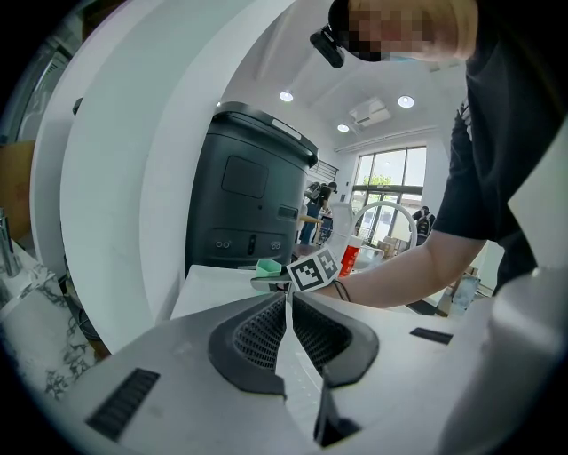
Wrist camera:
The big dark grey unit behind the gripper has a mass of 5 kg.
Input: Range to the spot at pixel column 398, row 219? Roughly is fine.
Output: ~14 feet
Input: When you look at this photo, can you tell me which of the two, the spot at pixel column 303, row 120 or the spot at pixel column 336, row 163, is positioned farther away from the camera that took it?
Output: the spot at pixel column 336, row 163
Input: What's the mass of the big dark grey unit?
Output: The big dark grey unit has a mass of 5 kg.
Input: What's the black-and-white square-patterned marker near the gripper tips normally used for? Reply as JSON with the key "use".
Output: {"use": "visual tracking and pose estimation"}
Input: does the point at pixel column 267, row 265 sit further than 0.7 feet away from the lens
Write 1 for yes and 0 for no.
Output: 1
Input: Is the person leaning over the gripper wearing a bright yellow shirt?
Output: No, the shirt is dark.
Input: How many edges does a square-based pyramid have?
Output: A square-based pyramid has eight edges.
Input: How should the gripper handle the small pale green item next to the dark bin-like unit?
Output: Gently, with a light grip
